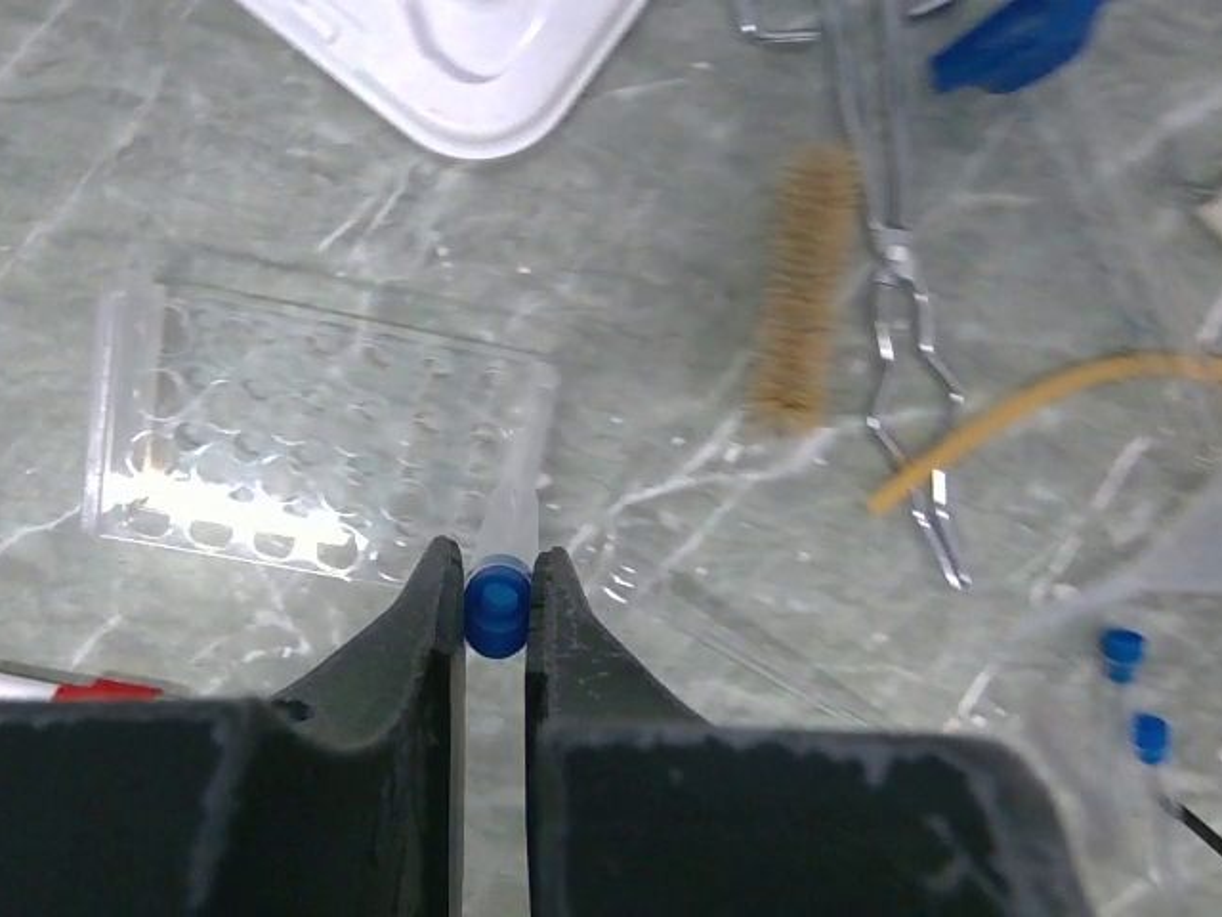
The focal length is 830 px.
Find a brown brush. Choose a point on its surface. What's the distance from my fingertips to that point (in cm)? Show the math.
Where the fingertips would meet: pixel (509, 561), depth ≈ 14.9 cm
Brown brush: pixel (818, 195), depth ≈ 25.3 cm
Ahead = object depth - fingertip depth = 25.3 - 14.9 = 10.4 cm
Right of the fingertips ≈ 9.1 cm
Down from the fingertips ≈ -10.0 cm
Straight-line distance = √(ahead² + right² + down²) = √(10.4² + 9.1² + (-10.0)²) = 17.1 cm
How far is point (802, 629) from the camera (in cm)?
30.9
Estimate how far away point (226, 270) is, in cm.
26.3
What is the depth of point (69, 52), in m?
0.244
